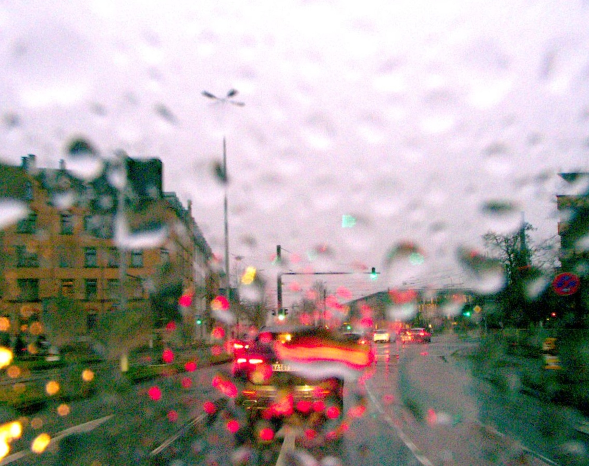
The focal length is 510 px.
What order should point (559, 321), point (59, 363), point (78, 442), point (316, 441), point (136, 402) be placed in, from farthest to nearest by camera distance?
point (59, 363)
point (559, 321)
point (136, 402)
point (316, 441)
point (78, 442)

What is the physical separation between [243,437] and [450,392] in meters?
6.58

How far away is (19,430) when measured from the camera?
7469 mm

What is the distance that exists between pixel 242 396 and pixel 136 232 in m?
11.1

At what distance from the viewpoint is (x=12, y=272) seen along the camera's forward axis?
5064 cm

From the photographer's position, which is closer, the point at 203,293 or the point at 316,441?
the point at 316,441

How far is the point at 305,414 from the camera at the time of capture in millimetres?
7383

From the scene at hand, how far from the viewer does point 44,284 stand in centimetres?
5078

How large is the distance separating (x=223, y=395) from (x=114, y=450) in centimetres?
186

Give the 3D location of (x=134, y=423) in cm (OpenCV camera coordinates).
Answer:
(-268, 310, 792)

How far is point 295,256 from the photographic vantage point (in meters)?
7.70

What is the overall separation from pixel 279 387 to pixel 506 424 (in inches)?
147

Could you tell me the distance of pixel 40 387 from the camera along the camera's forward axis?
11341 millimetres

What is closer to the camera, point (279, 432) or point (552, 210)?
point (279, 432)

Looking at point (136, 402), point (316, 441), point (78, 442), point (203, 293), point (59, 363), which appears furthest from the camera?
point (203, 293)

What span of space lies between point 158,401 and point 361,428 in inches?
205

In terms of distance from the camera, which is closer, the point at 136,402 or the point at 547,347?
the point at 136,402

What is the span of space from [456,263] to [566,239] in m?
22.9

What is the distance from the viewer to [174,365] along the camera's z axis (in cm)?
1900

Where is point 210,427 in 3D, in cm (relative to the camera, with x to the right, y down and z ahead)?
(-128, 286, 717)

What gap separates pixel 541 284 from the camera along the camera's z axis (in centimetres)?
1369

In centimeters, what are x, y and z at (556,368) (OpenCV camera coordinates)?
(690, 354, 1310)

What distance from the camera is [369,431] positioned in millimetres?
7180
